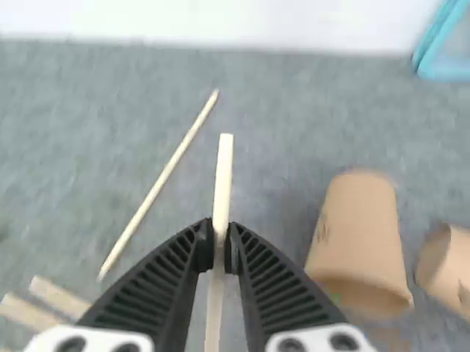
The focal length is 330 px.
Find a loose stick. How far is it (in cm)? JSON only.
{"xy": [161, 183], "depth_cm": 29.6}
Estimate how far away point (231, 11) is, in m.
0.34
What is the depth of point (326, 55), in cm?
39.8
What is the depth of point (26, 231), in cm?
26.3
